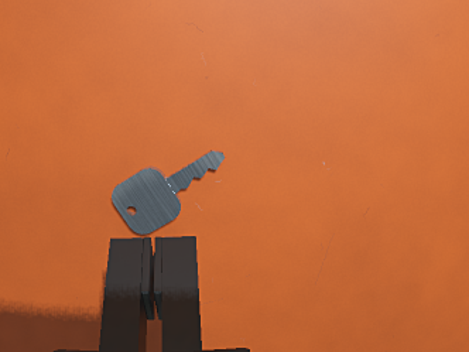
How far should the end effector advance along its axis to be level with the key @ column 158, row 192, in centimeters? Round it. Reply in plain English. The remaining forward travel before the fingers are even with the key @ column 158, row 192 is 4 centimeters.
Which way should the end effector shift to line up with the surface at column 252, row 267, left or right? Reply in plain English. The surface at column 252, row 267 lies to the gripper's right.
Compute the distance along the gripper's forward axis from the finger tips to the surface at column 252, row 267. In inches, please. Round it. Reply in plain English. Only counting the approach direction, the surface at column 252, row 267 is forward of the fingertip plane by 1 inch.
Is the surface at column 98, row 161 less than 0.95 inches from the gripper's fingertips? No.
